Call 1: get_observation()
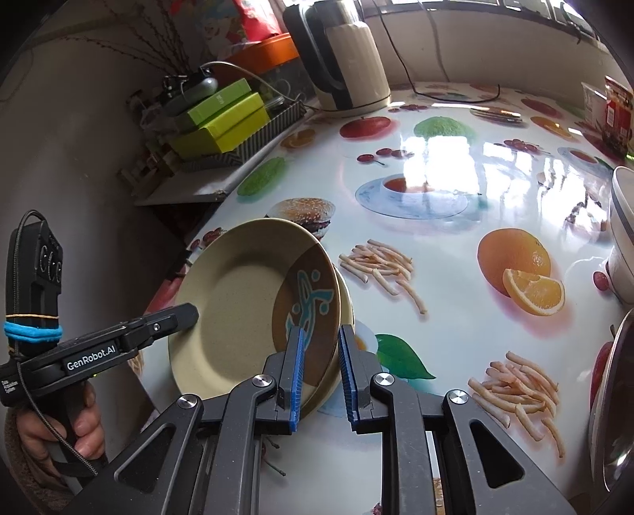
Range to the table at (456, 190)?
193 mm.

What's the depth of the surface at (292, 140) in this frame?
390 mm.

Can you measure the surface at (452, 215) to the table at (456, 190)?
36 mm.

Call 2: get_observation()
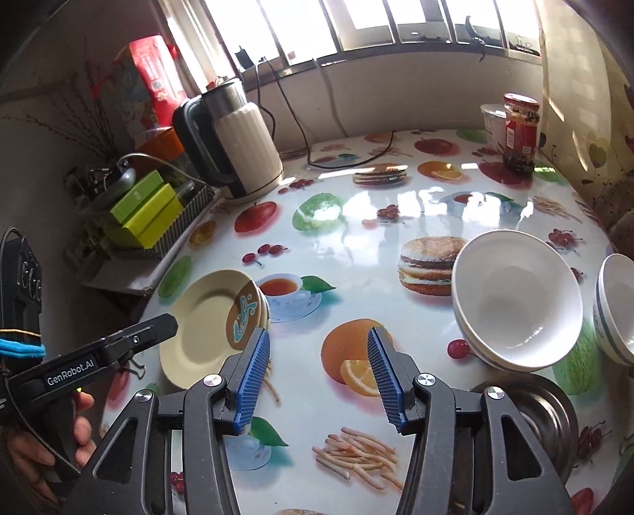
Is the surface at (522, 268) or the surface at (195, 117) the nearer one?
The surface at (522, 268).

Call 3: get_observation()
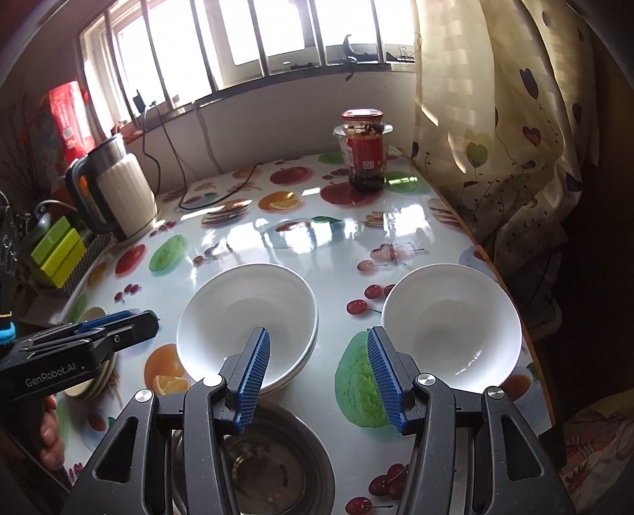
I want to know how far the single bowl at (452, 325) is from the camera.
175 mm.

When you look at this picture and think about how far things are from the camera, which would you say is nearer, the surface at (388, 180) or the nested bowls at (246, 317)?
The nested bowls at (246, 317).

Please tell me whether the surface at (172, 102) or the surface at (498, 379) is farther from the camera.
The surface at (172, 102).

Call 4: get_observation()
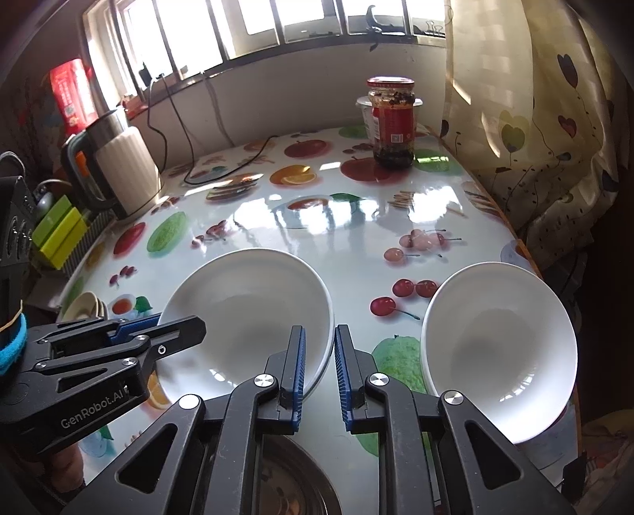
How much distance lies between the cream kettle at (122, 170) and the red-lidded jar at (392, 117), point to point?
480 mm.

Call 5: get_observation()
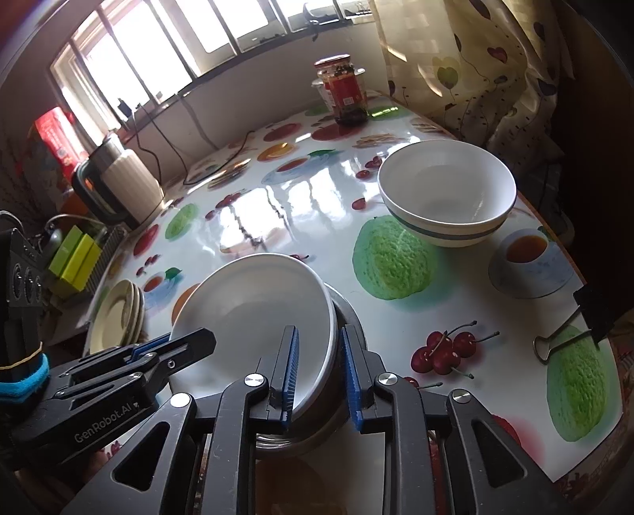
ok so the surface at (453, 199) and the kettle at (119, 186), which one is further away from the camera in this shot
The kettle at (119, 186).

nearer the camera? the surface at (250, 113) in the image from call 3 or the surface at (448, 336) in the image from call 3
The surface at (448, 336) in the image from call 3.

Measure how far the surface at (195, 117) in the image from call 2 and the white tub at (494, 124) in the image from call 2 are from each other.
529 mm.

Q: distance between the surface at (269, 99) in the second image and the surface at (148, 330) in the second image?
633 mm.

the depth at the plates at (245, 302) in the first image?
163 mm.

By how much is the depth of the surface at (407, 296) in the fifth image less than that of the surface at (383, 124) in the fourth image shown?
104 mm.

